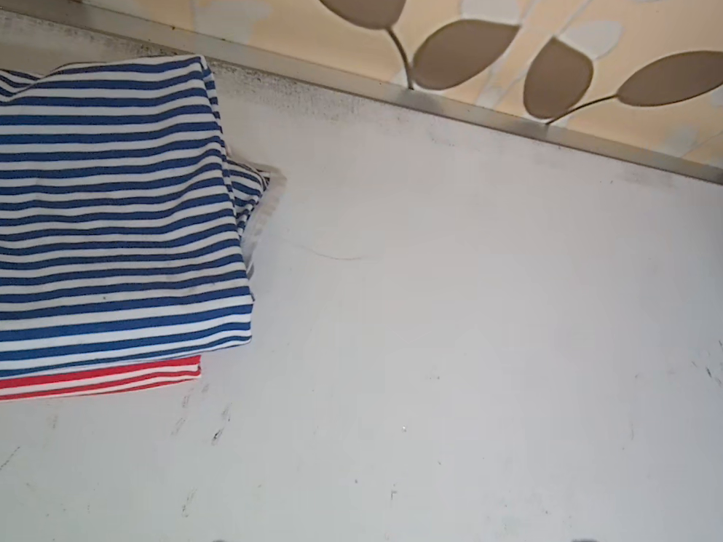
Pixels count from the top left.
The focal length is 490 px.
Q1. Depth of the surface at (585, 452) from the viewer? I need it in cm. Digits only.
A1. 39.4

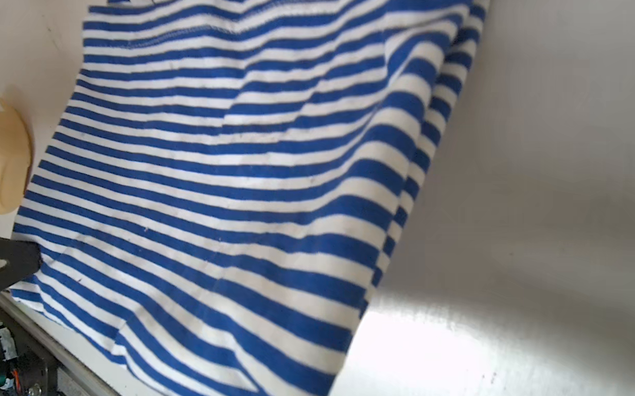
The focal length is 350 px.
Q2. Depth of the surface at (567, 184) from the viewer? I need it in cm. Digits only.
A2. 12.6

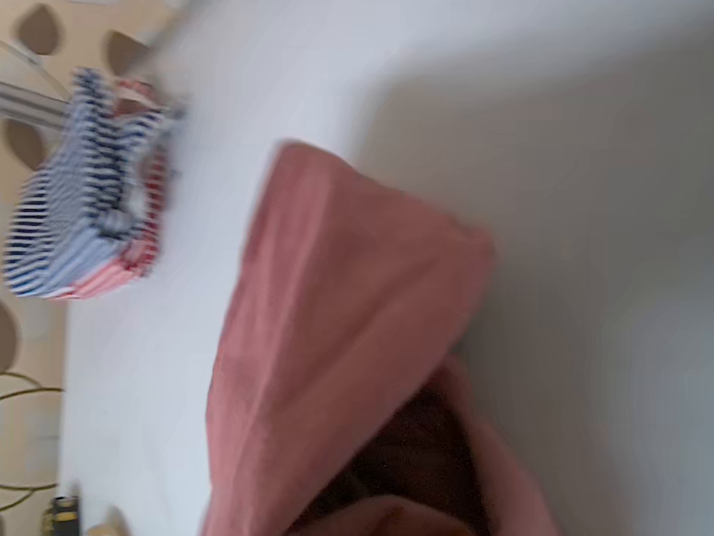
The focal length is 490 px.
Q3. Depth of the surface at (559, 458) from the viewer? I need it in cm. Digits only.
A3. 20.3

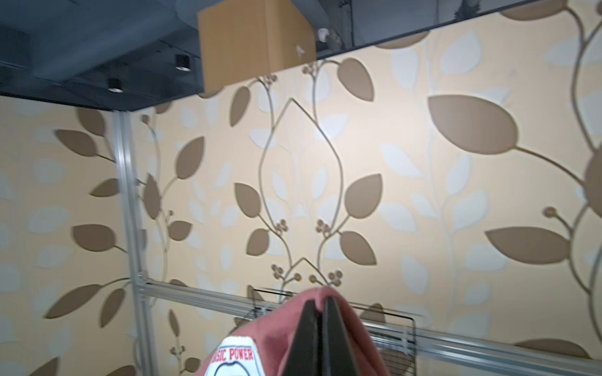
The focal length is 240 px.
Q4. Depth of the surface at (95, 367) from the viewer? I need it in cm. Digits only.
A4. 74.6

